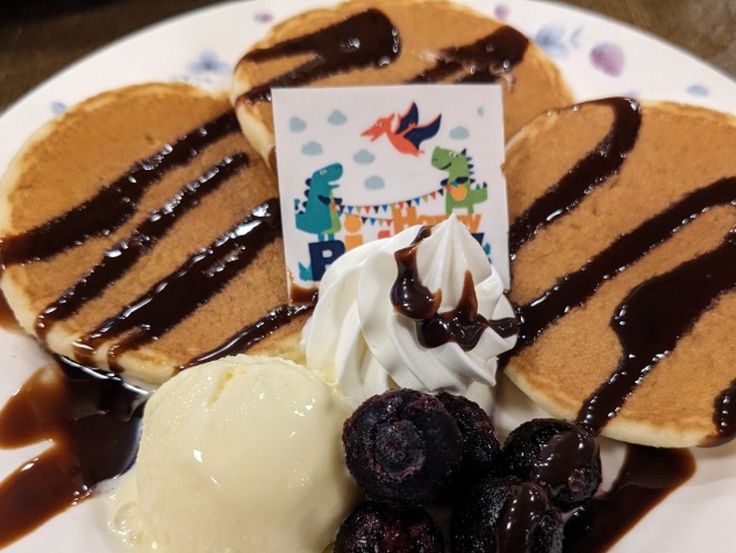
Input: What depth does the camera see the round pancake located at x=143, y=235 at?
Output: 23.3 centimeters
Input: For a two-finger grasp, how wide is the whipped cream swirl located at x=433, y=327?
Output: 4.4 centimeters
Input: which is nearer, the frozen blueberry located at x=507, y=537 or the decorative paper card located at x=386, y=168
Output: the frozen blueberry
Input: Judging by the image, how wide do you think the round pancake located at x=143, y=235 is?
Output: 7.7 centimeters
